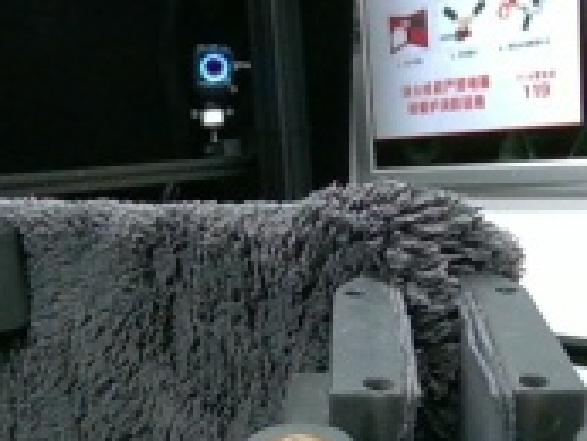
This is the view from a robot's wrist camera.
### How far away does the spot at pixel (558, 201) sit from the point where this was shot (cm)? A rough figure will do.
143cm

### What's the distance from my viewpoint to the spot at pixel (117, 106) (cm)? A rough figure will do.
144cm

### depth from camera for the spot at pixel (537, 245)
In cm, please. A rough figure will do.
148cm

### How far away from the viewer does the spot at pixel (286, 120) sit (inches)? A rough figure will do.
59in

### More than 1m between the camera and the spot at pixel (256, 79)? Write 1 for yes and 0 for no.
1

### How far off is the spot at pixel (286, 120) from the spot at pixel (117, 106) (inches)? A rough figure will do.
13in

